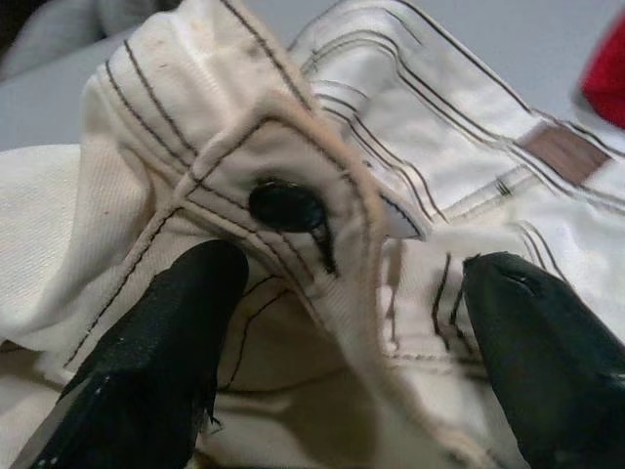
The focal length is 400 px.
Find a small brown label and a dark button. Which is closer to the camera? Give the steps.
Small brown label: at (562, 151), depth ≈ 19.3 cm
Dark button: at (285, 206), depth ≈ 7.9 cm
Compare the depths: 7.9 < 19.3
Closer to the camera: dark button
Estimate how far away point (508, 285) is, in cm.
8.1
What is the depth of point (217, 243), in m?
0.092
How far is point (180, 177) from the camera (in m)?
0.091
